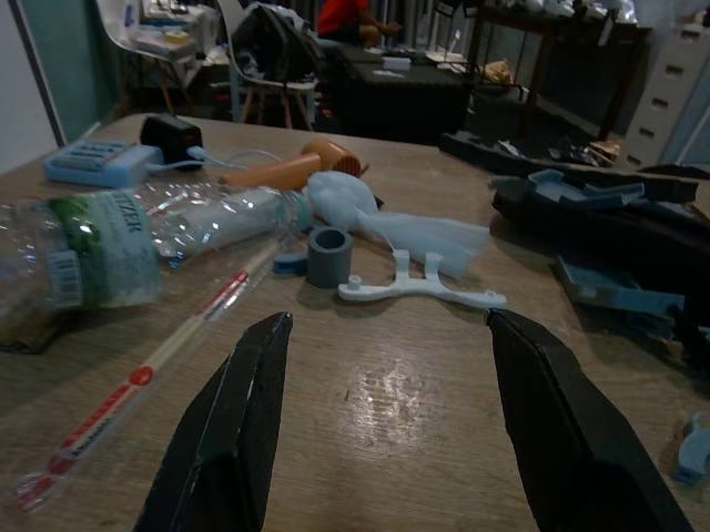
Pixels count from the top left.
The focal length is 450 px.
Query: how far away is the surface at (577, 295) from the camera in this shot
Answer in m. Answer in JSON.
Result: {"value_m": 0.283}
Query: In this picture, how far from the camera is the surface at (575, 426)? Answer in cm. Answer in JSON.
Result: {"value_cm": 7.0}
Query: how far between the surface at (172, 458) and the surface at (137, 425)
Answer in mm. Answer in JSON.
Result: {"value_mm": 155}
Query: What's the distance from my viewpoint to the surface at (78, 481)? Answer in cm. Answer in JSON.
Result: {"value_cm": 17.4}
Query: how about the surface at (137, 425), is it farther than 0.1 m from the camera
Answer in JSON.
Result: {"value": true}
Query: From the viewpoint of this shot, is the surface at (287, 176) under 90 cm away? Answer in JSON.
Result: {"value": true}
